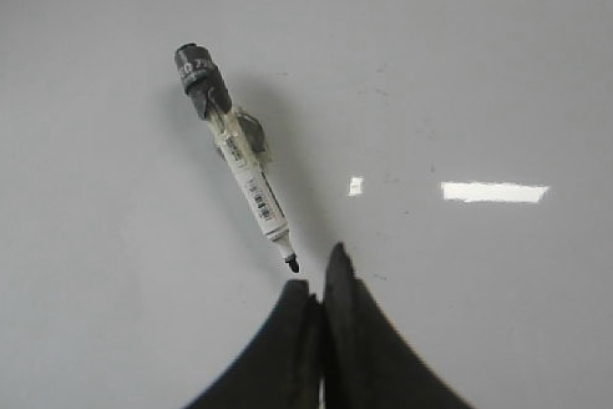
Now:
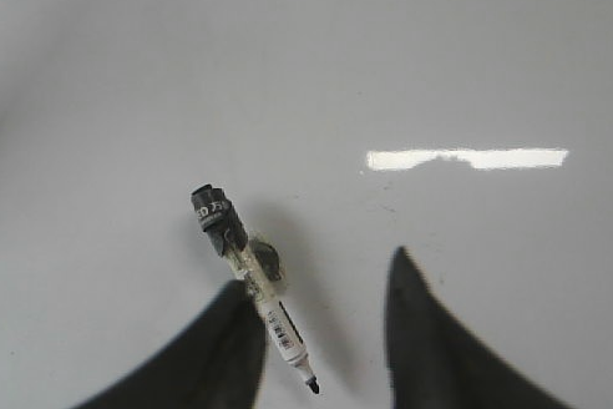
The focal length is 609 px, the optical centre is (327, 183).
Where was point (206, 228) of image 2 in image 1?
[188, 86]
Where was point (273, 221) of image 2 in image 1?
[259, 97]
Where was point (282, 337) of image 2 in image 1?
[262, 207]
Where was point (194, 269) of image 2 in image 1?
[173, 142]
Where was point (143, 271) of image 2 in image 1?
[118, 140]
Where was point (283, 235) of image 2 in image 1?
[269, 112]
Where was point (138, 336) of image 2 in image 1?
[107, 209]
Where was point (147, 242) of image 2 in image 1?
[124, 111]
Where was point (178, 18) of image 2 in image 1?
out of view
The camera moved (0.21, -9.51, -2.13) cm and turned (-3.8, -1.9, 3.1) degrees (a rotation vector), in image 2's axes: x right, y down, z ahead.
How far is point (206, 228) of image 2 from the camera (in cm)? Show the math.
In image 1: (188, 86)
Lens distortion: small
Without the rotation = (188, 86) rotated by (3.8, 1.9, -3.1) degrees = (201, 52)
Parallax in y = 52 - 228 = -176 px
Pixels from centre = 52 - 183 = -131 px
Depth = (focal length * move down - pixels from centre * move ahead) / parallax = (609 * (-9.51) - (-131) * (-2.13)) / (-176) = (-5791.59 - 279.03) / (-176) = -6070.62 / (-176) = 34.5 cm
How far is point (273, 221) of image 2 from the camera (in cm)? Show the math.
In image 1: (259, 97)
Lens distortion: small
Without the rotation = (259, 97) rotated by (3.8, 1.9, -3.1) degrees = (273, 59)
Parallax in y = 59 - 221 = -162 px
Pixels from centre = 59 - 183 = -124 px
Depth = (focal length * move down - pixels from centre * move ahead) / parallax = (609 * (-9.51) - (-124) * (-2.13)) / (-162) = (-5791.59 - 264.12) / (-162) = -6055.71 / (-162) = 37.4 cm
